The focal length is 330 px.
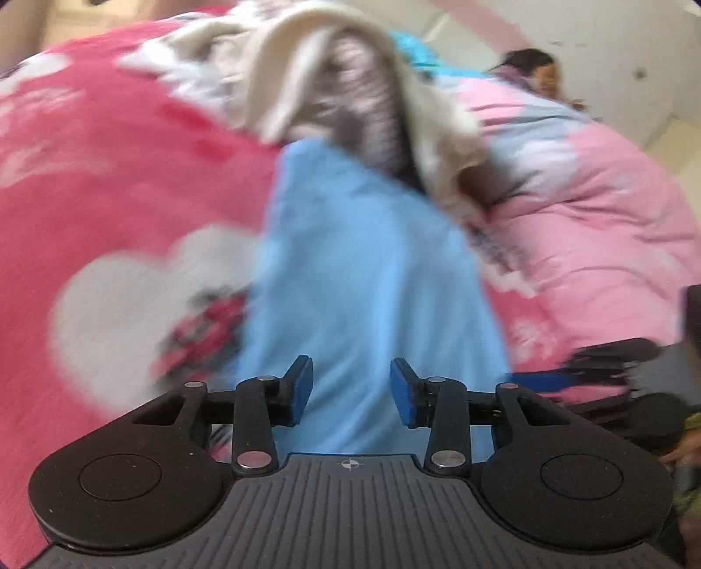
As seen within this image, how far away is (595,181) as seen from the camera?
431mm

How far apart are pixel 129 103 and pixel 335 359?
0.33 metres

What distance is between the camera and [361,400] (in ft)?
0.63

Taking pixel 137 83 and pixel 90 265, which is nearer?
pixel 90 265

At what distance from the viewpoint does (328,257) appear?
0.26 meters

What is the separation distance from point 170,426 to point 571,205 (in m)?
0.63

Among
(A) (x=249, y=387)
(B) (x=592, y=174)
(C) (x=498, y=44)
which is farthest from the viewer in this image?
(C) (x=498, y=44)

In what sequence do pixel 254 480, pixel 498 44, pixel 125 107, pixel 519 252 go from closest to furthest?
pixel 254 480, pixel 125 107, pixel 519 252, pixel 498 44

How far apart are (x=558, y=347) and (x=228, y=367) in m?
0.45

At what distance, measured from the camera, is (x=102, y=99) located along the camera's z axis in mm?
225

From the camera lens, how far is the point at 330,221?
0.29 metres

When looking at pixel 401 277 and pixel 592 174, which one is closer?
pixel 401 277

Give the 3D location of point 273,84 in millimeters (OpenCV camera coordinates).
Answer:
(-89, -228, 312)

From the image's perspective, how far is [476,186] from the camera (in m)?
0.62

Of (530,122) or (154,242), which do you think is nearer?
(154,242)

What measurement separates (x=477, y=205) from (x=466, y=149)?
0.20 meters

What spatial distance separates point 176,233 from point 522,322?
410mm

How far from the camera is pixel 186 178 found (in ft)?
0.78

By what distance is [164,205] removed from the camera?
0.21 meters

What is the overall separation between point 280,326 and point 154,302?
0.255 feet

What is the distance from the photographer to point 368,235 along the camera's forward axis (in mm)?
306

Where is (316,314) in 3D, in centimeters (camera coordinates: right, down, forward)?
(-2.4, 1.8, 21.5)

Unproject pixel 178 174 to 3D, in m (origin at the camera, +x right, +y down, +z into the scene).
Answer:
(-0.145, -0.094, 0.235)
